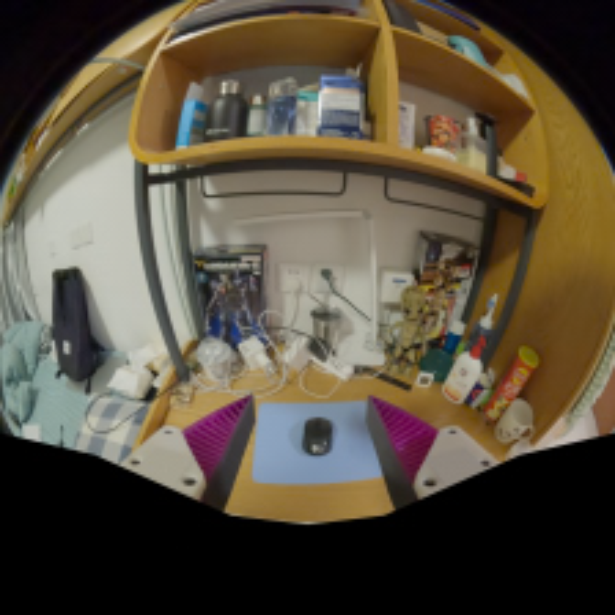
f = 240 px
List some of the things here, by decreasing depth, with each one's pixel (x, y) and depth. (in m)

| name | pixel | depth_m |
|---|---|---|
| white desk lamp | [369, 352] | 0.704 |
| white power adapter | [253, 352] | 0.635 |
| white power adapter | [297, 355] | 0.617 |
| white spray bottle | [468, 369] | 0.472 |
| blue mouse pad | [278, 457] | 0.426 |
| black computer mouse | [317, 437] | 0.422 |

